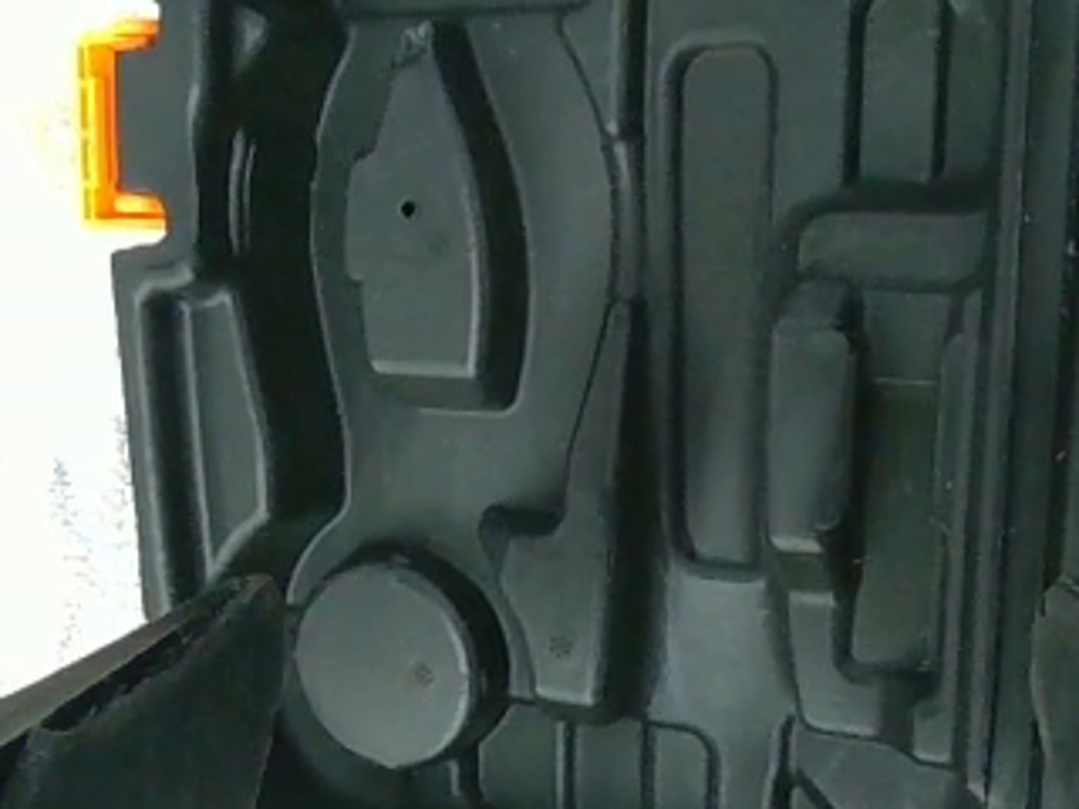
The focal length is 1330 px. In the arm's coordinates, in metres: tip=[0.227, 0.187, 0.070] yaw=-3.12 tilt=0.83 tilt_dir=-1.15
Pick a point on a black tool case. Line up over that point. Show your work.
Black tool case: at (817, 139)
Where the gripper would land: (763, 544)
Offset right in the image ~ 0.002 m
Offset up in the image ~ 0.056 m
Image right, in the arm's axes = (cos(yaw), sin(yaw)) = (cos(-3.12), sin(-3.12)) = (-1.000, -0.022)
Image up, in the arm's axes = (-sin(yaw), cos(yaw)) = (0.022, -1.000)
Move = offset right * image right + offset up * image up = 0.002 * (-1.000, -0.022) + 0.056 * (0.022, -1.000) = (-0.001, -0.056) m
Target = tip + move = (0.227, 0.187) + (-0.001, -0.056) = (0.226, 0.131) m
Distance to move = sqrt((-0.001)**2 + (-0.056)**2) = 0.056 m
Lined up before the move (within 0.02 m)? 0.056 >= 0.02, so no
